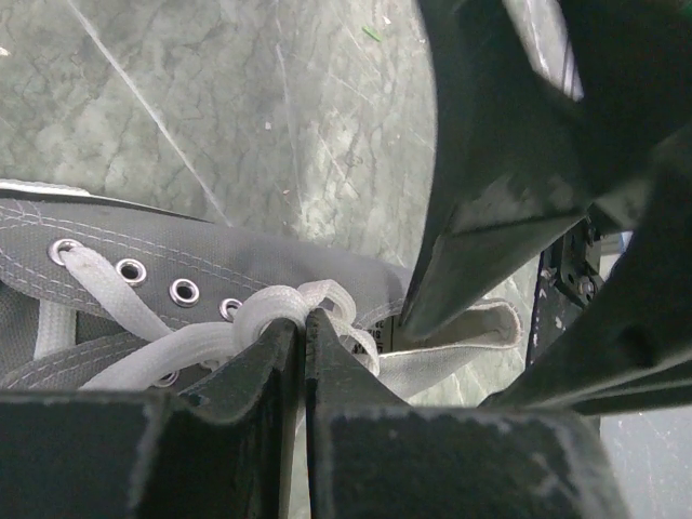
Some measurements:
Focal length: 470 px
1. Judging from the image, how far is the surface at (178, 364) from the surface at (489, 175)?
95mm.
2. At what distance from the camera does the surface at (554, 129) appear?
121mm.
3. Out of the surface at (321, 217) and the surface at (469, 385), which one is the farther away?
The surface at (469, 385).
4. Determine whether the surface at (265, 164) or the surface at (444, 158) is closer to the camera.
The surface at (444, 158).
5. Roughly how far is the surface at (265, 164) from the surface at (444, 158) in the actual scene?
113mm.
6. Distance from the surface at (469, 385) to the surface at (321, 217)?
147mm.
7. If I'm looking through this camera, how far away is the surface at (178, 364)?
119mm.
